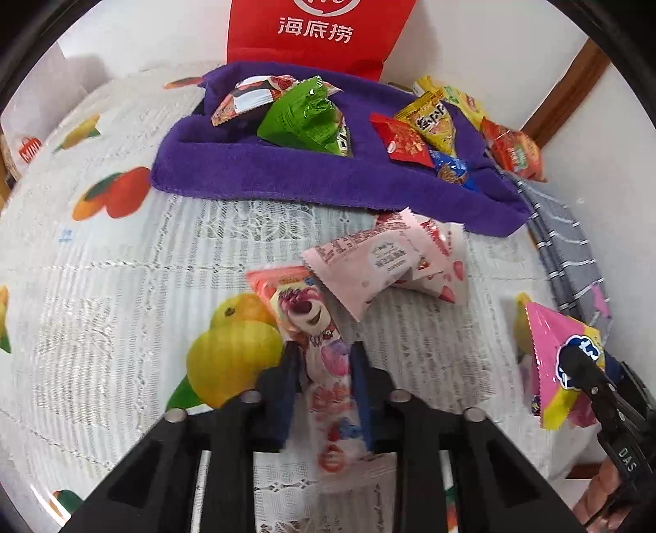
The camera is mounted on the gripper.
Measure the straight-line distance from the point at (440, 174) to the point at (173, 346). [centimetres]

26.5 centimetres

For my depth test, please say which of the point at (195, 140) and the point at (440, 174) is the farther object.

the point at (440, 174)

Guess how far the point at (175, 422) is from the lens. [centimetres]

6.0 centimetres

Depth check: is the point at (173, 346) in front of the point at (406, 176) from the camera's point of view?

yes

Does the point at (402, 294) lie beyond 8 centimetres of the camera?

yes

